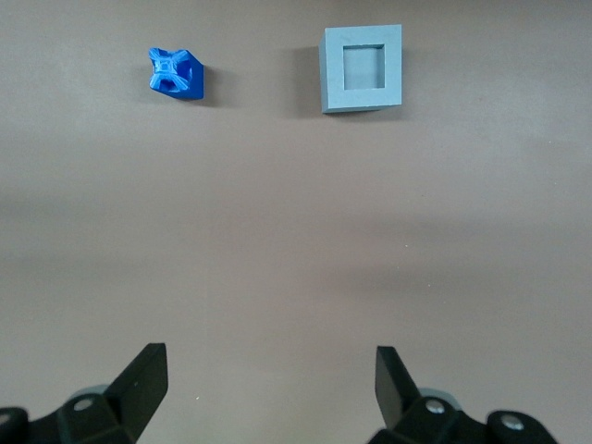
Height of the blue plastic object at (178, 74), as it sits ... 9 cm
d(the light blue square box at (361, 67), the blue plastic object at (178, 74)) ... 22 cm
